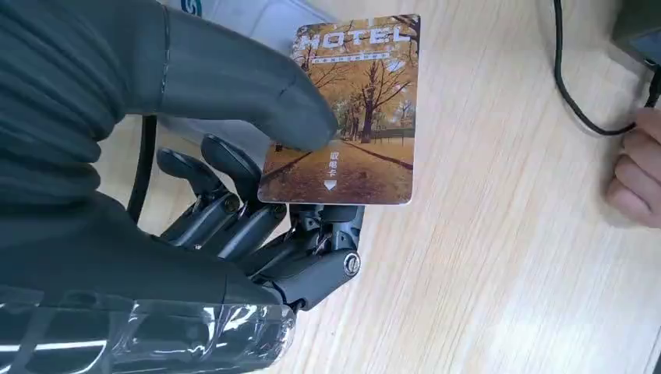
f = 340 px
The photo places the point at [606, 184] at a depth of 30.7cm.
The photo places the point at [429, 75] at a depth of 23.1cm.
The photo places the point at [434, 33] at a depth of 22.8cm.
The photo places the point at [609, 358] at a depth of 35.5cm.
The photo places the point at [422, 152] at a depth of 23.6cm.
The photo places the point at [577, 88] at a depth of 27.4cm.
